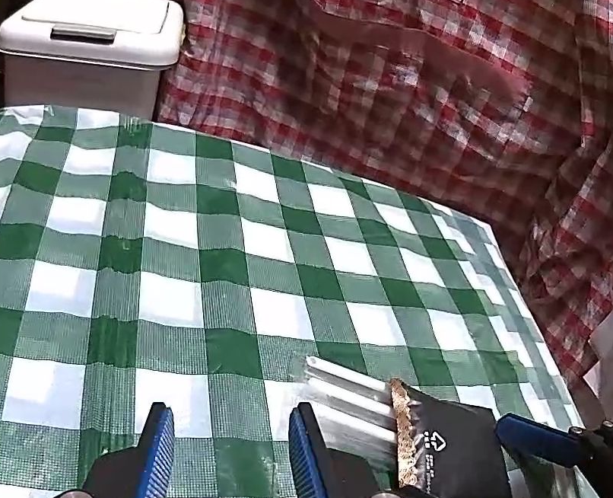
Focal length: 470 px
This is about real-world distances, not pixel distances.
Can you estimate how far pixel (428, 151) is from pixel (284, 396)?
50.9 centimetres
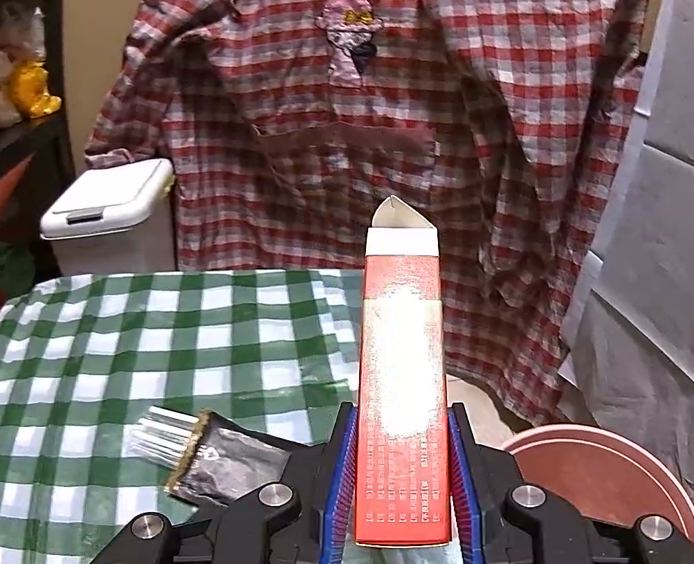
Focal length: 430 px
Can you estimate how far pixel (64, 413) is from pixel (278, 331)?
22.1 centimetres
